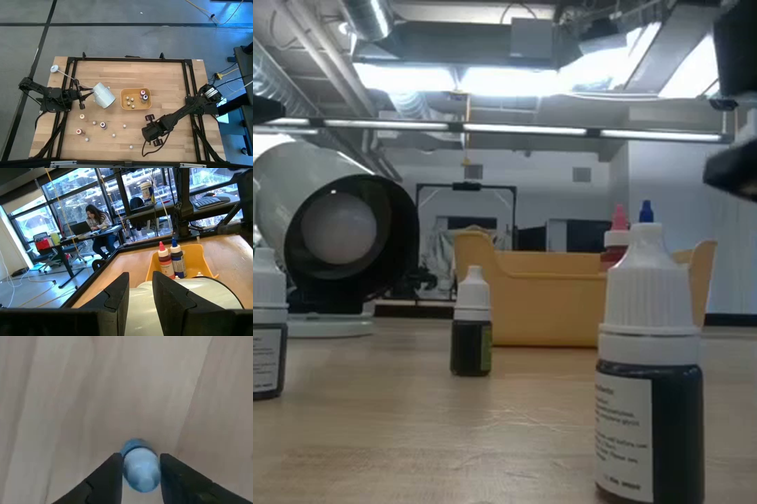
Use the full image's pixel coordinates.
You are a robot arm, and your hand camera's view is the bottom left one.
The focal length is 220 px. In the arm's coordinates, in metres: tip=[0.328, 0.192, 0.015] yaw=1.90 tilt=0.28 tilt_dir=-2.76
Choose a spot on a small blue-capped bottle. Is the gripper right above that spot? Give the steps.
Small blue-capped bottle: pixel (139, 473)
Where the gripper would land: (141, 470)
Error right in the image ≈ -0.001 m
Error up in the image ≈ 0.003 m
Image right, in the arm's axes = (cos(yaw), sin(yaw)) = (cos(1.90), sin(1.90)) = (-0.323, 0.946)
Image up, in the arm's axes = (-sin(yaw), cos(yaw)) = (-0.946, -0.323)
Move = error right × image right + error up × image up = -0.001 × (-0.323, 0.946) + 0.003 × (-0.946, -0.323) = (-0.003, -0.002) m
Goal = tip + move = (0.328, 0.192) + (-0.003, -0.002) = (0.325, 0.190) m
Distance to move = √((-0.003)² + (-0.002)²) = 0.004 m
Lined up (within 0.02 m)? 0.004 < 0.02, so yes
